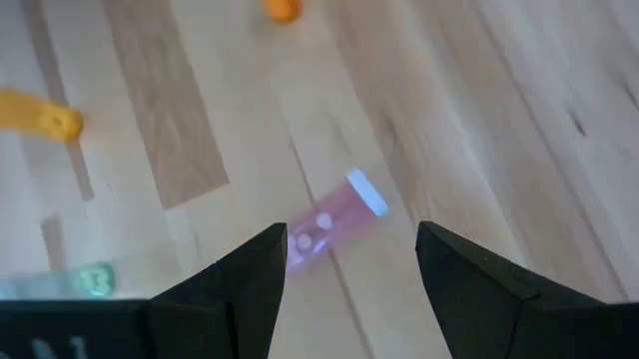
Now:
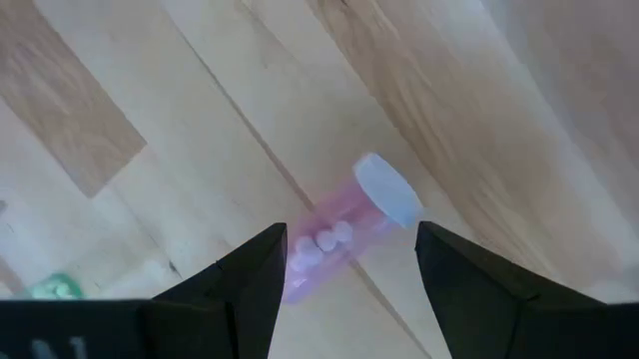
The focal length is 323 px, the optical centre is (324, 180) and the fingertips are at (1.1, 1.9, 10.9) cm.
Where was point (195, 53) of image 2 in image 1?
[289, 135]
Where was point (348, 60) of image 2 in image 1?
[386, 162]
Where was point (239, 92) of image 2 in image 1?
[309, 166]
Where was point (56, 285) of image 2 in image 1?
[99, 272]
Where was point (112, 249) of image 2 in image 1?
[160, 254]
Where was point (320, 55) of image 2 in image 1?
[369, 156]
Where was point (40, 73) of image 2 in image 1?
[174, 116]
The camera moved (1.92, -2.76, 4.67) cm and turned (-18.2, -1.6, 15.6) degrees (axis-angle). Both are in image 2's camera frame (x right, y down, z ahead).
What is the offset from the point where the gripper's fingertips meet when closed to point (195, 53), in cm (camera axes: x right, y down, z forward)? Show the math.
In image 1: (289, 135)
Lens distortion: small
With the camera's turn undone = (289, 135) rotated by (18.2, 1.6, -15.6) degrees = (268, 35)
Disparity in x = 268 - 195 = 73 px
Pixels from centre = 268 - 324 = -56 px
Depth = (focal length · move right - pixels from centre · move ahead) / disparity = (323 · 1.92 - (-56) · 4.67) / 73 = (620.16 - (-261.52)) / 73 = 881.68 / 73 = 12.1 cm
Right of the camera = (x - centre x) · depth / focal length = (195 - 324) · 12.1 / 323 = -4.8 cm
Down from the camera = (y - centre y) · depth / focal length = (53 - 180) · 12.1 / 323 = -4.8 cm
Offset = (right, down, depth) - fingertips = (-4.8, -4.8, 12.1) - (1.1, 1.9, 10.9) = (-5.9, -6.7, 1.2) cm
Would closing now pinch that exact spot? no
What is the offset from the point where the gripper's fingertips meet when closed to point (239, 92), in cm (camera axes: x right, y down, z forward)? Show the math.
In image 1: (309, 166)
Lens distortion: small
With the camera's turn undone = (309, 166) rotated by (18.2, 1.6, -15.6) degrees = (299, 63)
Disparity in x = 299 - 239 = 60 px
Pixels from centre = 299 - 324 = -25 px
Depth = (focal length · move right - pixels from centre · move ahead) / disparity = (323 · 1.92 - (-25) · 4.67) / 60 = (620.16 - (-116.75)) / 60 = 736.91 / 60 = 12.3 cm
Right of the camera = (x - centre x) · depth / focal length = (239 - 324) · 12.3 / 323 = -3.2 cm
Down from the camera = (y - centre y) · depth / focal length = (92 - 180) · 12.3 / 323 = -3.4 cm
Offset = (right, down, depth) - fingertips = (-3.2, -3.4, 12.3) - (1.1, 1.9, 10.9) = (-4.3, -5.3, 1.4) cm
Would closing now pinch that exact spot? no
